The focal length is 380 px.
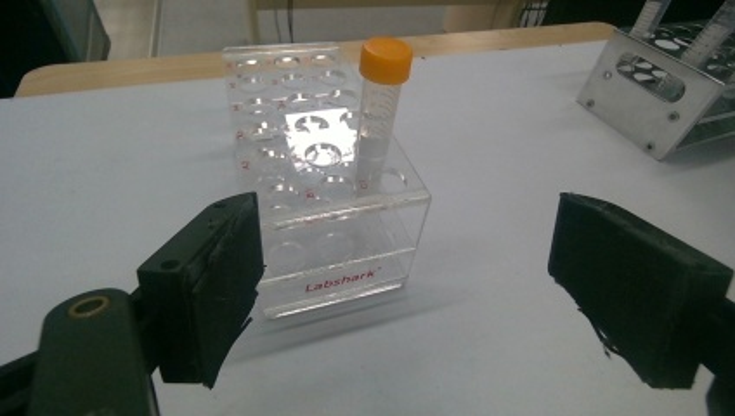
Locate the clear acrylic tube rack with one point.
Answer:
(330, 215)

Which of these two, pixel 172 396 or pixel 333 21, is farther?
pixel 333 21

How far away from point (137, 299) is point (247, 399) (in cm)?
12.4

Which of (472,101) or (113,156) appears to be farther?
(472,101)

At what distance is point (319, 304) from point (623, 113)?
324mm

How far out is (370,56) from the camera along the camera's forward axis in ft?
0.48

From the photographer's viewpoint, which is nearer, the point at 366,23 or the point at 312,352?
the point at 312,352

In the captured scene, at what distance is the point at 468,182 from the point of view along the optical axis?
283 mm

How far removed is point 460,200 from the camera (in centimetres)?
26.8

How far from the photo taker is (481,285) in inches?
8.67

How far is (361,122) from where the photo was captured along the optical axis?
172mm

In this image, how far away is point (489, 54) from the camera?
44.2 cm

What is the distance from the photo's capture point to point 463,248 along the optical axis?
23.8 cm

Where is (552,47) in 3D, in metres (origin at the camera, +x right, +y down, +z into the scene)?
(0.235, -0.204, 0.475)

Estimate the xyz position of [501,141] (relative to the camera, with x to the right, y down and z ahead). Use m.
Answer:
(0.116, -0.057, 0.323)

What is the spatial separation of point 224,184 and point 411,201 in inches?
6.01

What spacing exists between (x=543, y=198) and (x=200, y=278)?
265 mm

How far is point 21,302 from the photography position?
190 millimetres
